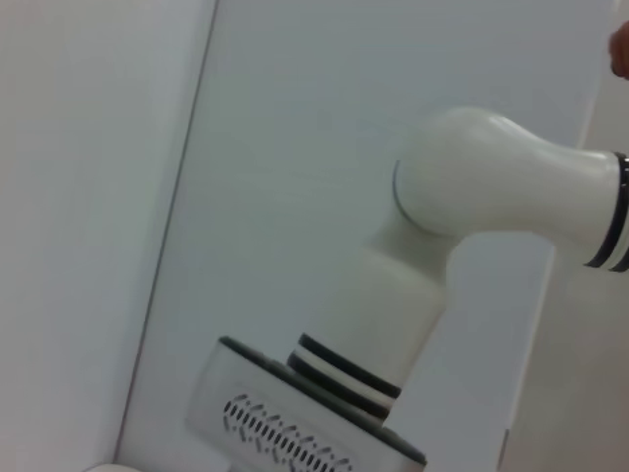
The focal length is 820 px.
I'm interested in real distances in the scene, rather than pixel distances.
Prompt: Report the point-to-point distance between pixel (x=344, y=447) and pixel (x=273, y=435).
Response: approx 3.7 centimeters

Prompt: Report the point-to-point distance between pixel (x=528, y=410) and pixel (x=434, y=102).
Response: approx 102.5 centimeters

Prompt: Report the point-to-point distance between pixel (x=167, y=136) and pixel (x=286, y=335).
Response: approx 24.2 centimeters

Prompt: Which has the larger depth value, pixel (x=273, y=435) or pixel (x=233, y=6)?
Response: Pixel (x=233, y=6) is more distant.

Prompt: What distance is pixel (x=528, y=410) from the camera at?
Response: Approximately 167.0 centimeters.

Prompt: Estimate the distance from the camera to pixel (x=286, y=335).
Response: About 85.6 centimeters.

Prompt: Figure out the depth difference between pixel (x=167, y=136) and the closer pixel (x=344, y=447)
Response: Roughly 42.4 centimeters.

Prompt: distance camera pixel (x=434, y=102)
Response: 81.7 centimeters.

